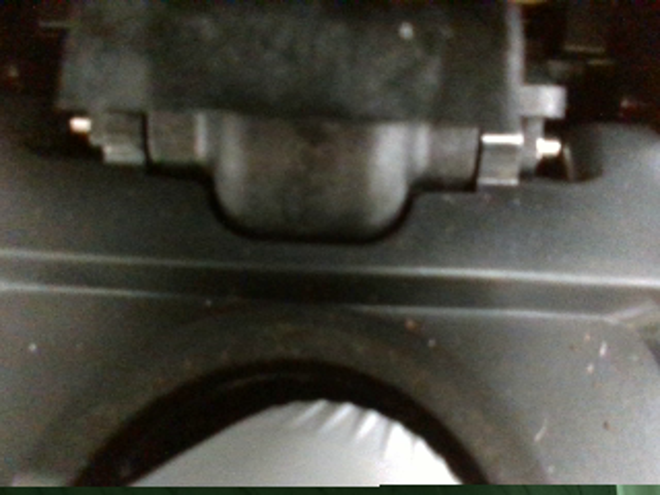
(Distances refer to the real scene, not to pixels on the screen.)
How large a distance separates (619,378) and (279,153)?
0.048 m

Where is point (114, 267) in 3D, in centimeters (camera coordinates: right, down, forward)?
(-2.5, 0.2, 7.1)

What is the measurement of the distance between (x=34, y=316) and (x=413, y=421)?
4.7cm

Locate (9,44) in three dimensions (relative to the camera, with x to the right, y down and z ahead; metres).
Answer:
(-0.042, -0.026, 0.082)

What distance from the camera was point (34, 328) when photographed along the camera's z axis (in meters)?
0.077

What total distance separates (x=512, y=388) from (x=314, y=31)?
0.050 metres

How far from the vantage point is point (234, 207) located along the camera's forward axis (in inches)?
2.77

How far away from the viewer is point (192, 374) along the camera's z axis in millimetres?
66

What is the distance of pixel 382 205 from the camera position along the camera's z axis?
7.0 cm

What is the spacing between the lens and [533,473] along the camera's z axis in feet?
0.209

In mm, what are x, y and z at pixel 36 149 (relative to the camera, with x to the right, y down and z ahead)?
(-36, -11, 75)

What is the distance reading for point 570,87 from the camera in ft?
0.283

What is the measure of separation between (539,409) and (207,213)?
45 millimetres

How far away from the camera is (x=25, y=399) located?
2.93 inches

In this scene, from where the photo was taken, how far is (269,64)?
4.3 cm

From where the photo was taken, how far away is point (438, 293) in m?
0.074

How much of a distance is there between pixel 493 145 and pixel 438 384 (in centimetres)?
2.8
